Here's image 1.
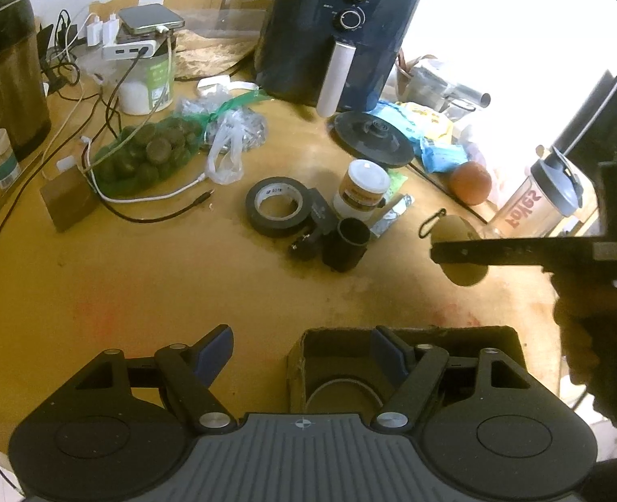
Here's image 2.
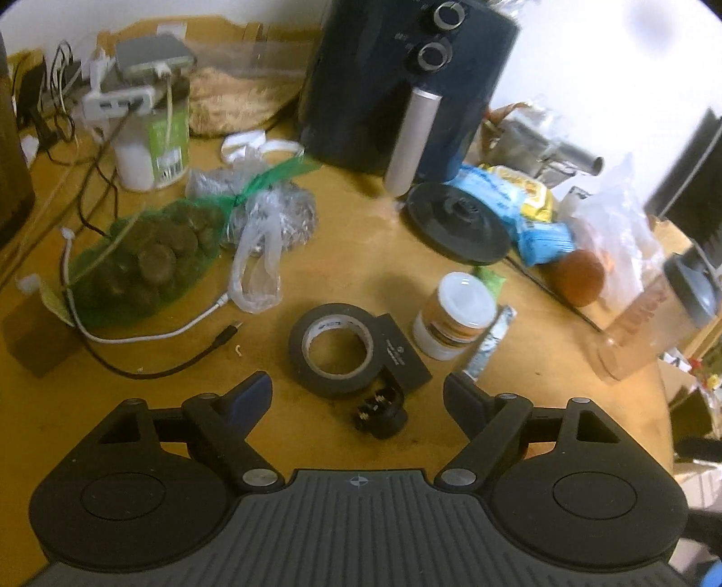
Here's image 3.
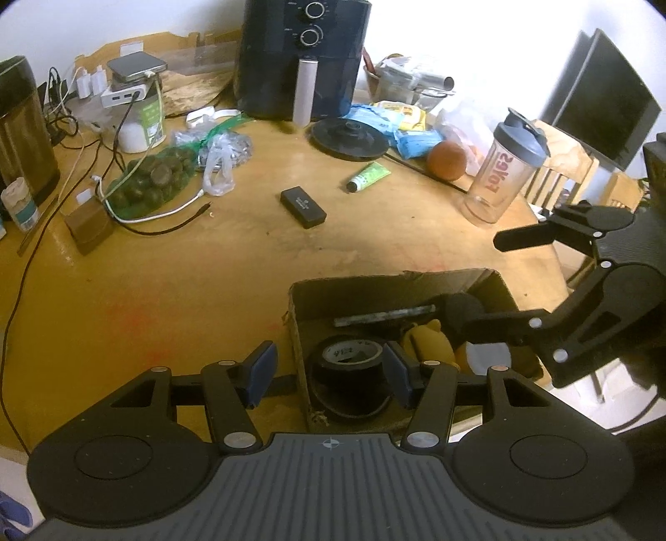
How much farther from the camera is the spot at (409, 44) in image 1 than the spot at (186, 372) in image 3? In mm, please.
331 mm
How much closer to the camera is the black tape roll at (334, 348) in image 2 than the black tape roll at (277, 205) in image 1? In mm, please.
82 mm
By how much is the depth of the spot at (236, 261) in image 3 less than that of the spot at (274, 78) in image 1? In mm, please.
122 mm
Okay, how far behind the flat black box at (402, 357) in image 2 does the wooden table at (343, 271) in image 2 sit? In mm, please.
59 mm
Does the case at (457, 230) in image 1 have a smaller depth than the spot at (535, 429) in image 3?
no
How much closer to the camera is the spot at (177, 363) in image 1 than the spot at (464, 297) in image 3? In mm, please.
245 mm
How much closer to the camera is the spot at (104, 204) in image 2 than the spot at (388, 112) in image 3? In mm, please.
319 mm
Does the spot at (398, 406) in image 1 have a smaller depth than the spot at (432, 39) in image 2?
yes
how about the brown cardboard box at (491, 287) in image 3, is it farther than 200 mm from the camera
yes
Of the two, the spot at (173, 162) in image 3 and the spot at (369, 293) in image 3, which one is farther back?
the spot at (173, 162) in image 3
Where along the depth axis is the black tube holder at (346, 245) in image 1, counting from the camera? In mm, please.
300 mm
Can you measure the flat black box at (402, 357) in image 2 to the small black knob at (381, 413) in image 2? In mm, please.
65 mm
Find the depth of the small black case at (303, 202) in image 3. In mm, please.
417 mm
